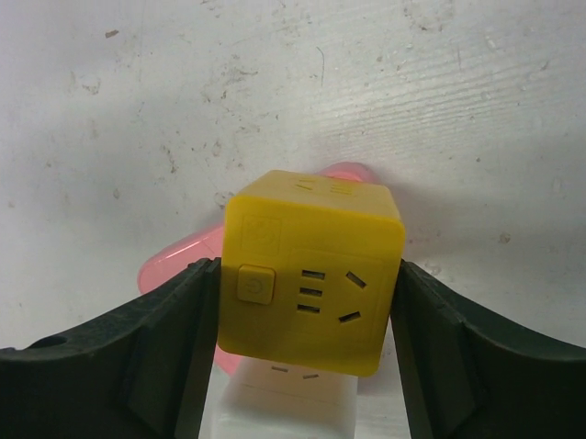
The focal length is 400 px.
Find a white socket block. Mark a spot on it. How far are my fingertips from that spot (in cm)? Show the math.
Where the fingertips would meet: pixel (305, 267), depth ≈ 14.9 cm
White socket block: pixel (288, 401), depth ≈ 15.7 cm
Forward = object depth − fingertip depth = 15.7 − 14.9 = 0.8 cm
Right of the fingertips ≈ -0.7 cm
Down from the fingertips ≈ 5.5 cm
Distance = √(forward² + right² + down²) = √(0.8² + (-0.7)² + 5.5²) = 5.6 cm
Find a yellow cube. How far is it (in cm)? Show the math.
Position in the image: (315, 232)
Opposite edges: (222, 257), (394, 284)
Span in the image = √((394 − 222)² + (284 − 257)²) = 174 px
Actual span ≈ 5.7 cm
Distance from the camera = focal length × actual span ÷ span in the image = 400 × 5.7 ÷ 174 = 13.1 cm
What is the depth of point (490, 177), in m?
0.186
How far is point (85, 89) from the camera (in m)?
0.286
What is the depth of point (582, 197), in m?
0.172
